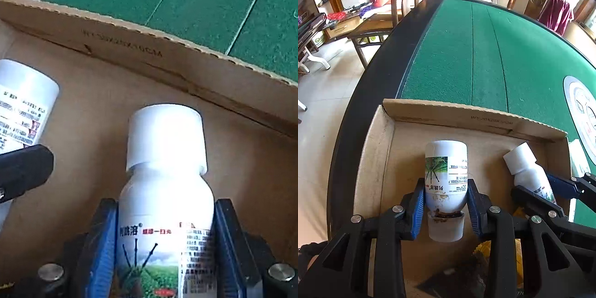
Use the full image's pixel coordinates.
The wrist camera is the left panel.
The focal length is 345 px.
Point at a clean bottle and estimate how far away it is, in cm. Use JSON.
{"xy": [166, 243], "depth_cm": 10.3}
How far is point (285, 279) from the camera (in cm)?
7.6
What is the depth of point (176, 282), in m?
0.100
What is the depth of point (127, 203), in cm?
11.2
